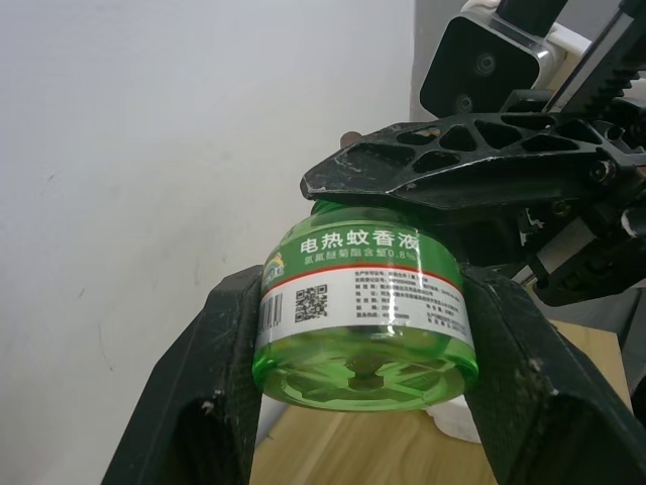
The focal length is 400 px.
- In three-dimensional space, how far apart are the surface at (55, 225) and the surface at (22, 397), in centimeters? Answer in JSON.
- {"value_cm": 8.2}
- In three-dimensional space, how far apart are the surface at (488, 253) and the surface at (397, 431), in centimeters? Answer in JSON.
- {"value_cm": 29.2}
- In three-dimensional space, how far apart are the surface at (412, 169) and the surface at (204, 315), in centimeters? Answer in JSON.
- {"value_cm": 5.3}
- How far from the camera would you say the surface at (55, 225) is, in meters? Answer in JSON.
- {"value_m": 0.193}
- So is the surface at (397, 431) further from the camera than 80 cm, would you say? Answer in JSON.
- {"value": false}
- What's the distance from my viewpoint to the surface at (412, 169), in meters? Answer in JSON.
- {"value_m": 0.087}
